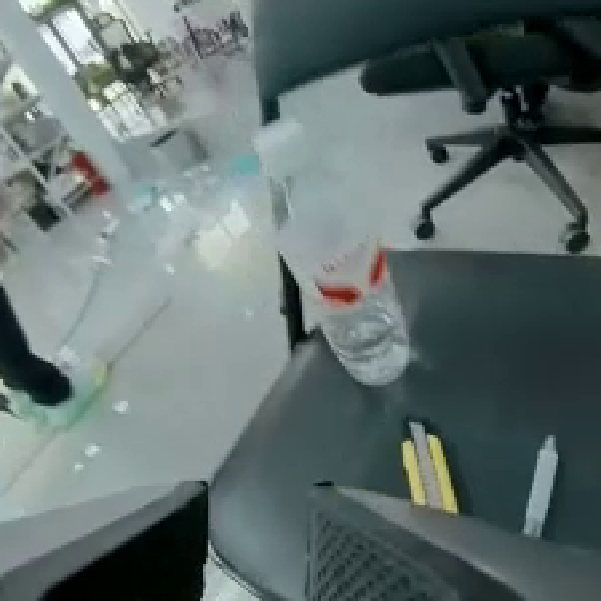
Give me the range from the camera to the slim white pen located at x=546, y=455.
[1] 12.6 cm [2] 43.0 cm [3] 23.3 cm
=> [3] 23.3 cm
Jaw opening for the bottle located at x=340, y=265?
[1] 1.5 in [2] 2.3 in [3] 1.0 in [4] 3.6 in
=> [2] 2.3 in
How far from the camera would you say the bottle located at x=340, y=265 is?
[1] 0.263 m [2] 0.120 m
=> [1] 0.263 m
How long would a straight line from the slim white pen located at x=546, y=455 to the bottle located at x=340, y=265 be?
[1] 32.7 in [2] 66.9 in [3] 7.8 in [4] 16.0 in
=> [3] 7.8 in
